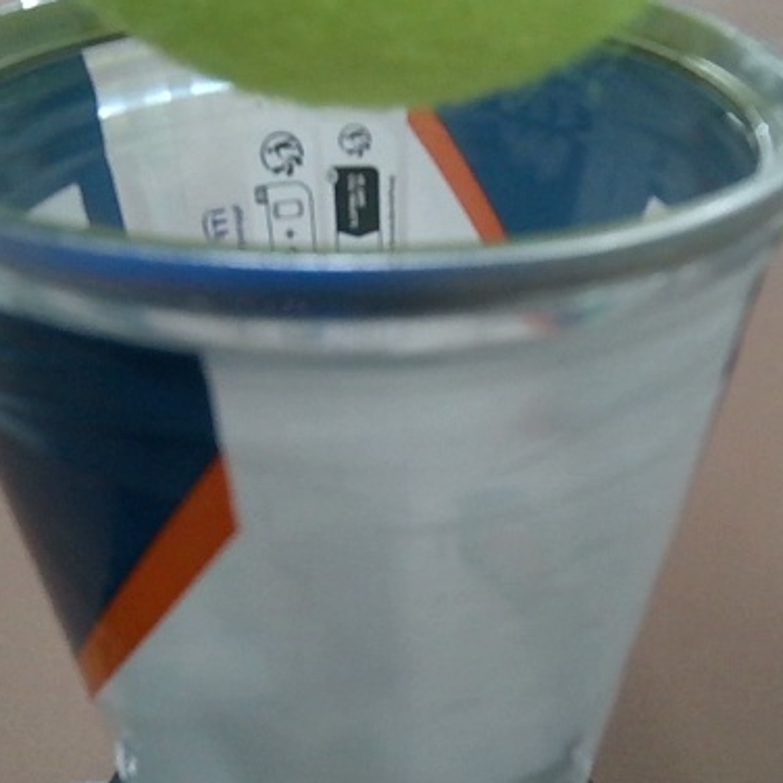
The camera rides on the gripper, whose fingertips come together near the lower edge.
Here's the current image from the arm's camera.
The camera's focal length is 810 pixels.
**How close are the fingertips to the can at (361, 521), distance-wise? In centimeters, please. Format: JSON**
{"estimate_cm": 11.3}

